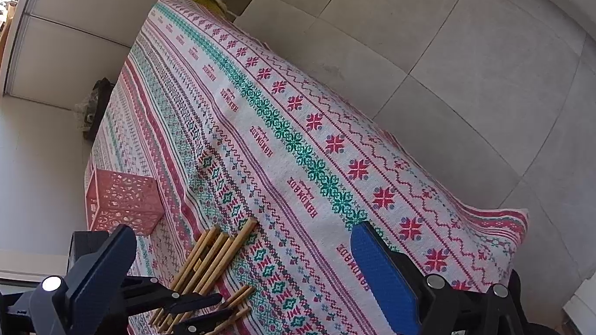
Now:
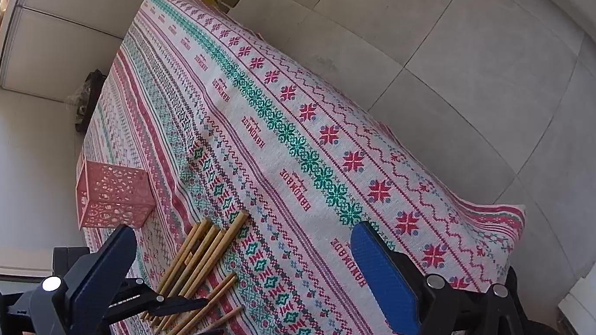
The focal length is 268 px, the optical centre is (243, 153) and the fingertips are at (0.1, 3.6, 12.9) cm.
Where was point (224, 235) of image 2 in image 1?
[233, 242]
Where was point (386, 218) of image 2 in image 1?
[390, 224]
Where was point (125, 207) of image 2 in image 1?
[134, 215]
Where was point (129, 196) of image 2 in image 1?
[139, 203]
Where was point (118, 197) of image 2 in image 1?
[128, 204]
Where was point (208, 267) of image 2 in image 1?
[217, 274]
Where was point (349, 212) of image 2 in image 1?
[354, 219]
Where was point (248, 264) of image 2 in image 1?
[257, 270]
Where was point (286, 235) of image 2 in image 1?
[294, 242]
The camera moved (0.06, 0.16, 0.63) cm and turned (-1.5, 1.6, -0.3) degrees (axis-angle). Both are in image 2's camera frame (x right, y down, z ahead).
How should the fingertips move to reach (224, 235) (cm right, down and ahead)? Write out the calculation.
In image 1: (233, 242)
Lens distortion: small
With the camera's turn undone = (233, 242) rotated by (1.5, -1.6, 0.3) degrees = (225, 234)
Disparity in x = 225 - 224 = 1 px, too small to triangulate
Depth ~ 24.9 cm
Right of the camera ~ -1.8 cm
Down from the camera ~ 7.9 cm
Offset = (right, down, depth) - fingertips = (-1.8, 7.9, 24.9) - (0.1, 3.6, 12.9) = (-1.9, 4.3, 12.0) cm
If I closed now, would that point be between the fingertips? no
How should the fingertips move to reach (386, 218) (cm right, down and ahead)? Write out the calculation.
In image 1: (390, 224)
Lens distortion: too large to triangulate
Depth ~ 15.0 cm
Right of the camera ~ 9.1 cm
Down from the camera ~ 4.2 cm
Offset = (right, down, depth) - fingertips = (9.1, 4.2, 15.0) - (0.1, 3.6, 12.9) = (9.0, 0.6, 2.1) cm
If I closed now, would that point be between the fingertips? no
